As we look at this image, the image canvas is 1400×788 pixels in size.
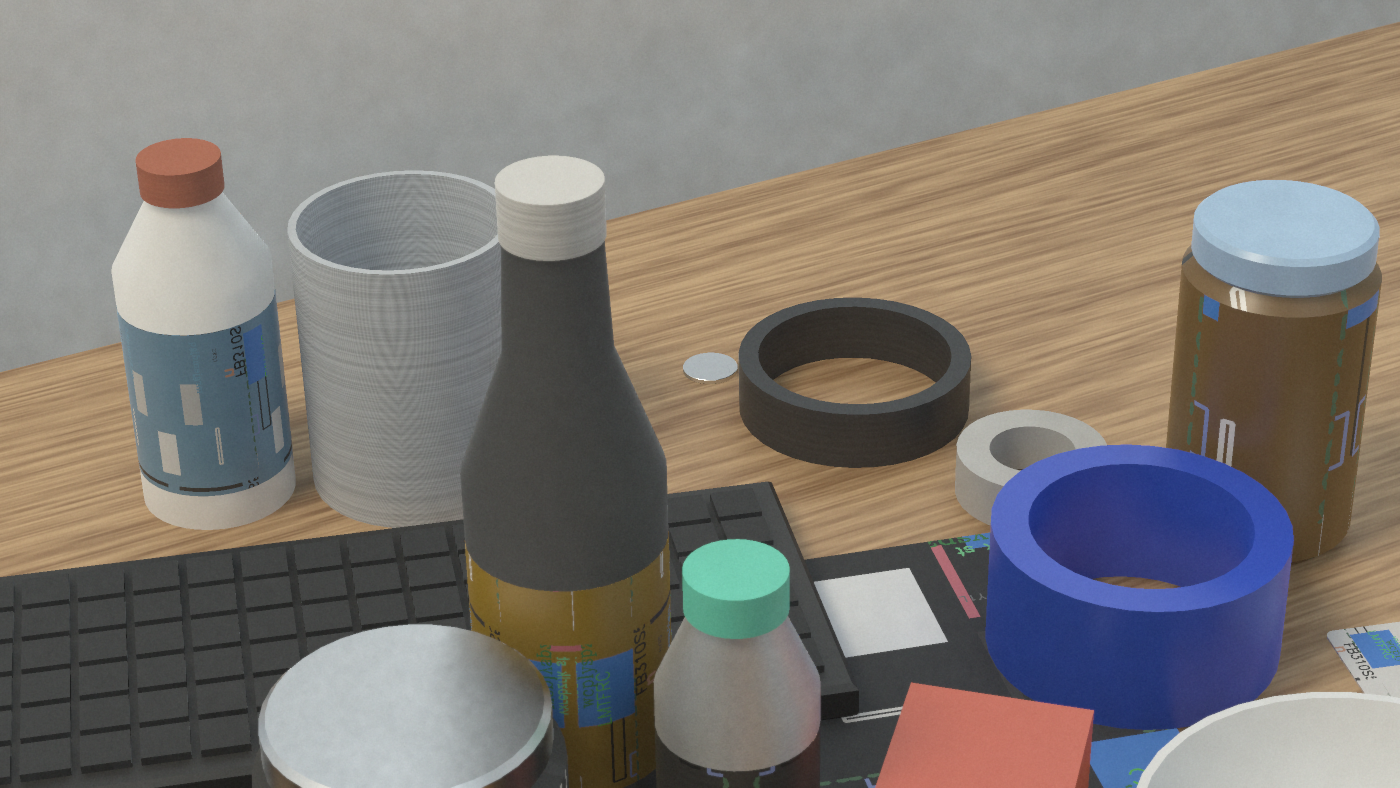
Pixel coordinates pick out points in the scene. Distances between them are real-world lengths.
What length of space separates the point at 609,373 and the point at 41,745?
0.25m

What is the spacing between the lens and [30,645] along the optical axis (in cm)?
92.5

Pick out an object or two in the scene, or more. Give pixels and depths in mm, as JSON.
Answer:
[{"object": "mug", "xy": [395, 338], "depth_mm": 973}]

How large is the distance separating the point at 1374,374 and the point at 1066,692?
0.877 feet

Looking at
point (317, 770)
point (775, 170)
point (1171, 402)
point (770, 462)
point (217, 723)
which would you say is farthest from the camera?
point (775, 170)

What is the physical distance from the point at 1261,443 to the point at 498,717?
0.33 m

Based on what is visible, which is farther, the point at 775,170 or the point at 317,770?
the point at 775,170

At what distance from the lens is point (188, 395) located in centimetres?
98.6

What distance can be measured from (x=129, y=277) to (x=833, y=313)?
29.0cm

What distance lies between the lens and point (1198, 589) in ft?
2.92

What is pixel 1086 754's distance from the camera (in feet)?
2.68

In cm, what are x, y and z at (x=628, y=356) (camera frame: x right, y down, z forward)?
(-2.9, -1.5, 112.2)

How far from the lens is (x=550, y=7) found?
1299 mm

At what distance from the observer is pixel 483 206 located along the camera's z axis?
3.348 ft

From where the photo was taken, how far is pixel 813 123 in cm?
140.4

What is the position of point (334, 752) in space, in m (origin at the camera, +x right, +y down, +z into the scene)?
(-0.099, 0.097, 0.740)

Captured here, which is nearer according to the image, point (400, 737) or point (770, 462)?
point (400, 737)

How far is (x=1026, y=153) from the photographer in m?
1.28
